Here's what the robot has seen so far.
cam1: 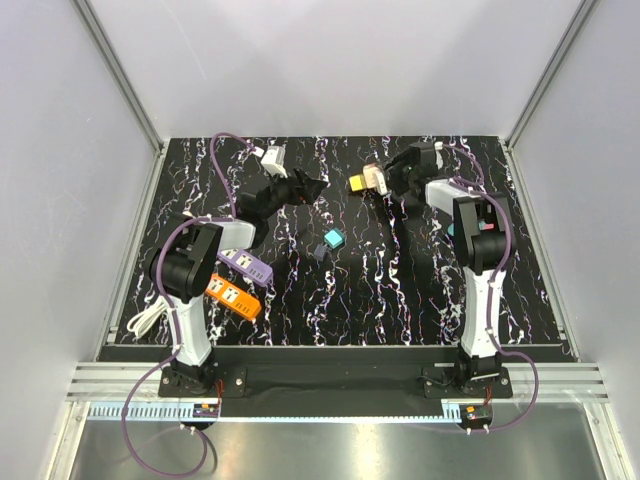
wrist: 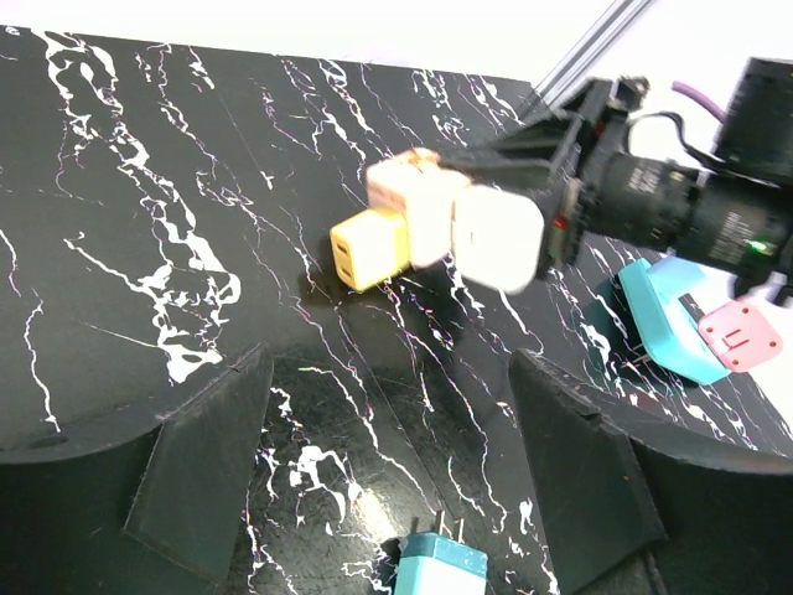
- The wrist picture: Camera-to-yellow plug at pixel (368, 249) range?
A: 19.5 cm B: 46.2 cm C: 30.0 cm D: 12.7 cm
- C: 30.0 cm
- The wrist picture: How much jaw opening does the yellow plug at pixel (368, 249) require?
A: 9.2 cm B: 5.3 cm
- B: 5.3 cm
